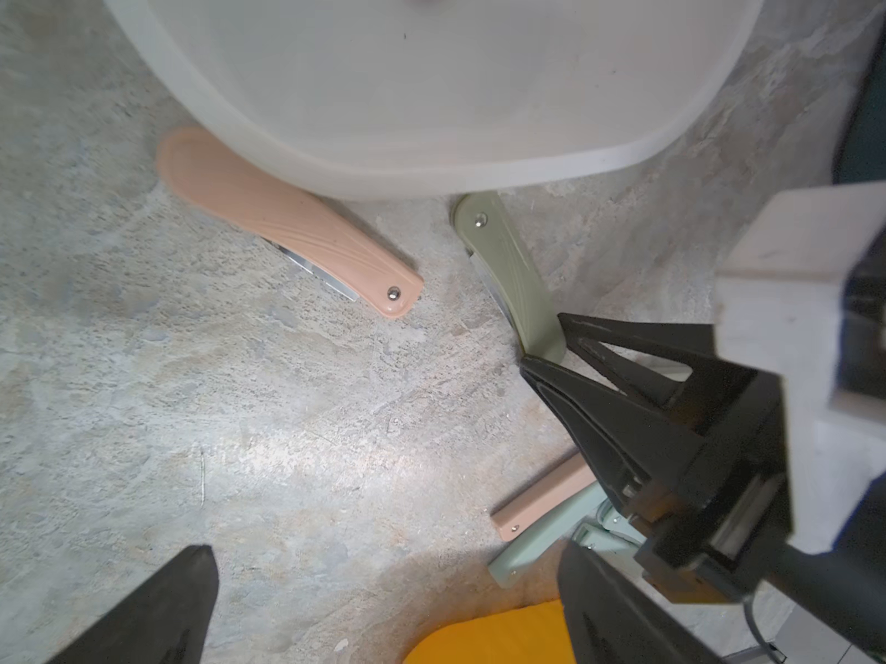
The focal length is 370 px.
**How far should the end effector advance along its axis to be level with the white plastic box at pixel column 368, row 98? (in cm) Reply in plain English.**
The white plastic box at pixel column 368, row 98 lies ahead of the gripper tips, along the gripper axis, by 9.1 cm.

**Before approaching the white plastic box at pixel column 368, row 98, how far must I move horizontally and vertically to be lined up? (in cm) Reply in plain English.**
The horizontal and vertical correction to target the white plastic box at pixel column 368, row 98 is 0.8 cm left and 10.2 cm up.

